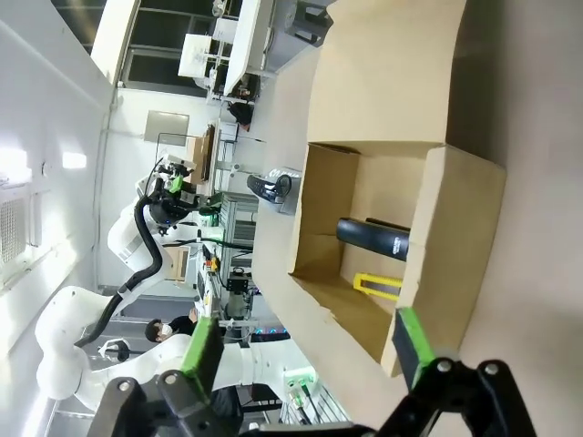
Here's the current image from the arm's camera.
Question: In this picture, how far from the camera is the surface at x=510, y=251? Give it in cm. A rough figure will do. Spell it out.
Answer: Twenty-three centimetres

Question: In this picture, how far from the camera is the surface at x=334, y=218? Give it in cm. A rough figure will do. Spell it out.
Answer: Forty-six centimetres

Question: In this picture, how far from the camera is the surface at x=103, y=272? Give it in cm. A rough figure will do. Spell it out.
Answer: Five hundred forty centimetres

